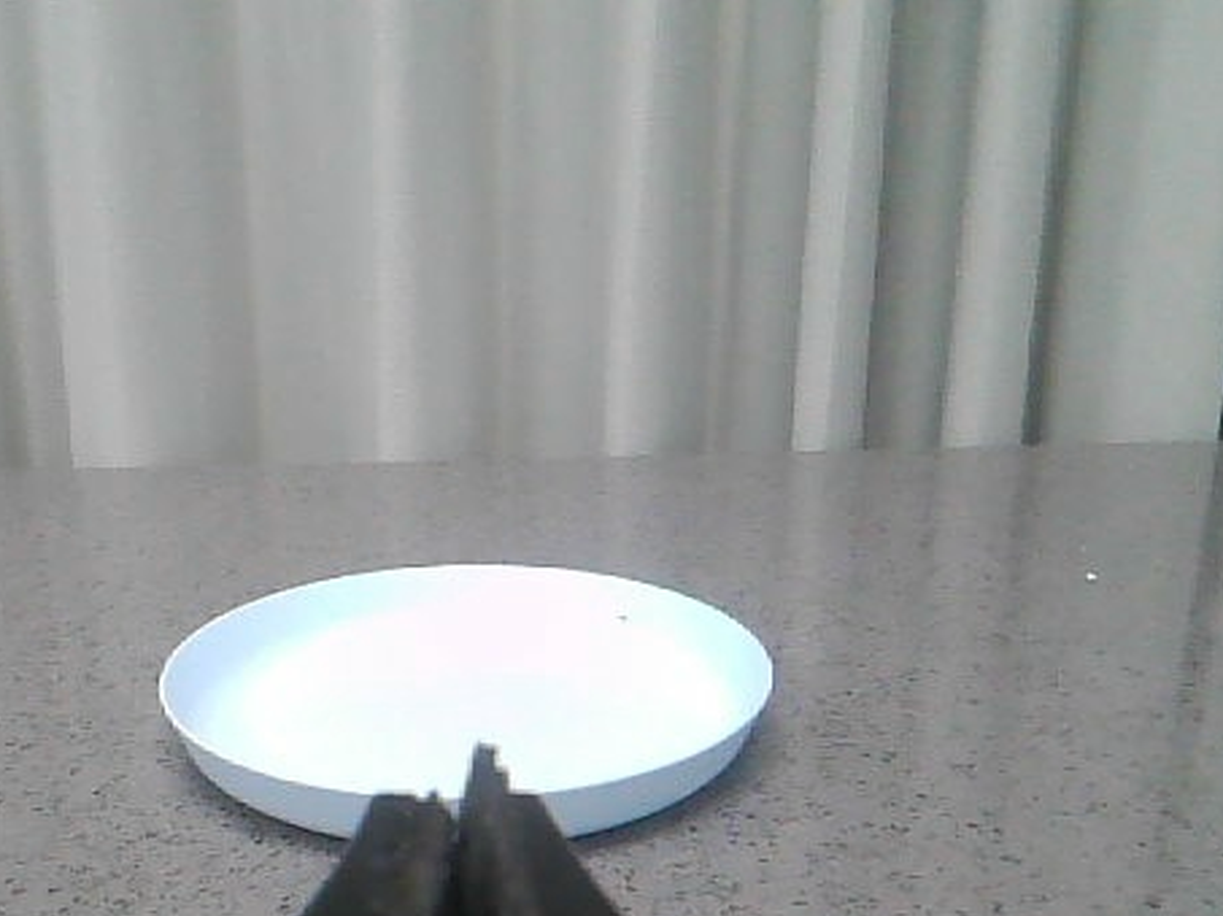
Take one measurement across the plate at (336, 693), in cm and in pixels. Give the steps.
Actual size ≈ 17.6 cm
Edges: (163, 703), (768, 696)
Size in pixels = √((768 − 163)² + (703 − 696)²) = 605 px
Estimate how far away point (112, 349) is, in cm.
72.7
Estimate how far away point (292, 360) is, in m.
0.749
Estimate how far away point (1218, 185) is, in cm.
70.4
